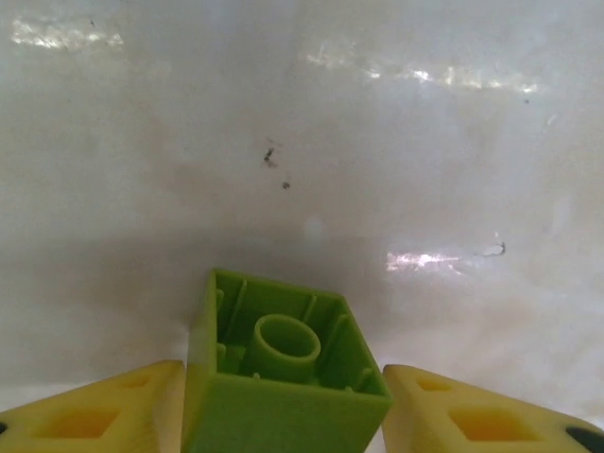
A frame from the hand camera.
Q1. What's the z-distance of the lime green lego near column 282, row 393 from the camera? I need it in millimetres. It may not be in the frame, in which case answer "None".
A1. About 65 mm.

